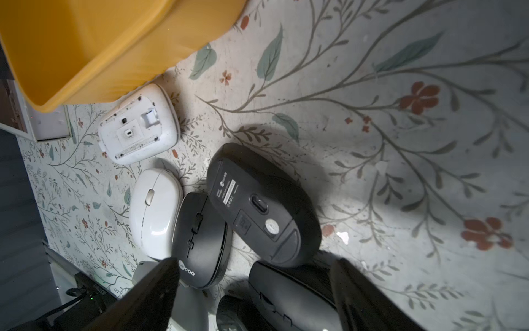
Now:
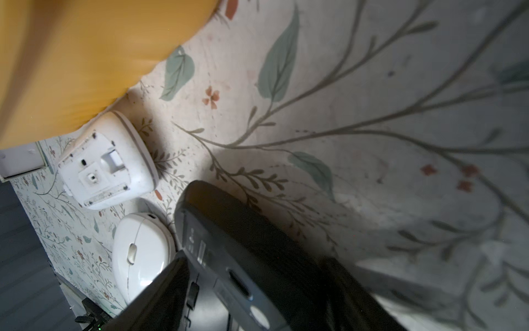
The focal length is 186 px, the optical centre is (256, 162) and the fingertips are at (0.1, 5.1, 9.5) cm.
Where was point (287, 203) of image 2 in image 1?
[270, 149]
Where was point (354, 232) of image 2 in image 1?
[310, 166]
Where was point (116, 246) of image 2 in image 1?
[135, 194]
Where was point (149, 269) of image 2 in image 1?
[160, 213]
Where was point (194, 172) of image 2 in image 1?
[207, 132]
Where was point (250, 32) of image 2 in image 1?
[254, 38]
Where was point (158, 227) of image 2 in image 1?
[173, 178]
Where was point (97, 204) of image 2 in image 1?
[127, 156]
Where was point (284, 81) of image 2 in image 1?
[272, 68]
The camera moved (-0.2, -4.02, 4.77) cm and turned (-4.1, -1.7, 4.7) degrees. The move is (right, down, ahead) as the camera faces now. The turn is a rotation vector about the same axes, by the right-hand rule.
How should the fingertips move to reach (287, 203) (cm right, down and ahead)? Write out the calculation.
Same point in image 1: (270, 149)
Lens distortion: small
Without the rotation = (270, 149) rotated by (4.1, 1.7, -4.7) degrees = (274, 134)
Disparity in y = 134 − 203 = -69 px
Pixels from centre = 134 − 162 = -28 px
Depth = (focal length × move down − pixels from centre × move ahead) / disparity = (186 × (-4.02) − (-28) × 4.77) / (-69) = (-747.72 − (-133.56)) / (-69) = -614.16 / (-69) = 8.9 cm
Right of the camera ≈ 1.5 cm
Down from the camera ≈ 1.8 cm
From the fingertips = (right, down, depth) − fingertips = (1.5, 1.8, 8.9) − (0.1, 5.1, 9.5) = (1.4, -3.3, -0.6) cm
If I closed now, would that point be between the fingertips? no
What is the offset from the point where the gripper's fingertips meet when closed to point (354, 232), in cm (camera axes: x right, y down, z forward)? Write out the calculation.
Same point in image 1: (310, 166)
Lens distortion: small
Without the rotation = (310, 166) rotated by (4.1, 1.7, -4.7) degrees = (316, 148)
Disparity in y = 148 − 232 = -84 px
Pixels from centre = 148 − 162 = -14 px
Depth = (focal length × move down − pixels from centre × move ahead) / disparity = (186 × (-4.02) − (-14) × 4.77) / (-84) = (-747.72 − (-66.78)) / (-84) = -680.94 / (-84) = 8.1 cm
Right of the camera ≈ 4.3 cm
Down from the camera ≈ 2.9 cm
From the fingertips = (right, down, depth) − fingertips = (4.3, 2.9, 8.1) − (0.1, 5.1, 9.5) = (4.2, -2.2, -1.4) cm
If I closed now, would that point be between the fingertips? no
